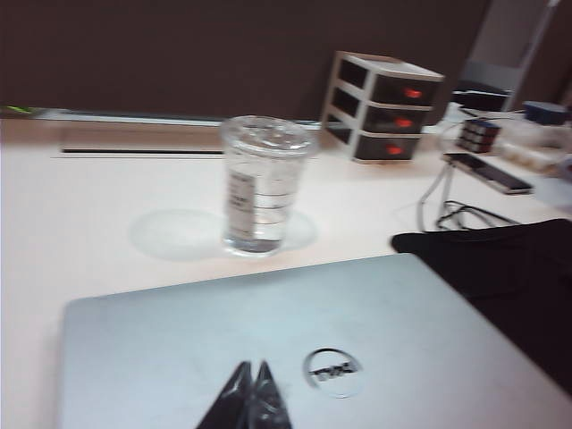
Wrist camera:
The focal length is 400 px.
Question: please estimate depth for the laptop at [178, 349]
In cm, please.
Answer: 26.6 centimetres.

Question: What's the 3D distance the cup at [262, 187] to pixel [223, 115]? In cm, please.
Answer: 41.8 centimetres.

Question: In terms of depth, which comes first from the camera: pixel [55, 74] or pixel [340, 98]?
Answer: Pixel [55, 74].

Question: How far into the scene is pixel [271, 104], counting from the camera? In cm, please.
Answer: 76.0 centimetres.

